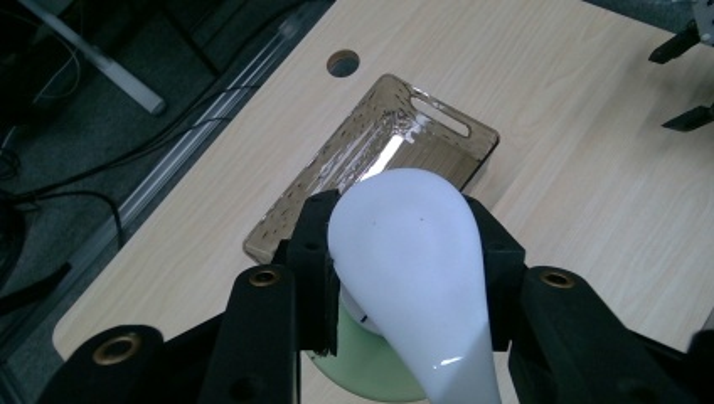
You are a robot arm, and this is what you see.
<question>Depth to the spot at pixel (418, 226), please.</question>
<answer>Roughly 8.3cm.</answer>
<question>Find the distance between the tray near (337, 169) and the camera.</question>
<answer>That's 47.0cm.</answer>
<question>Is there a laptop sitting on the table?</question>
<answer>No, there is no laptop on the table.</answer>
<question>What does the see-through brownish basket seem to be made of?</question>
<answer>Translucent plastic</answer>
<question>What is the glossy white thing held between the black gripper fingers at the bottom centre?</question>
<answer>A white spoon or ladle</answer>
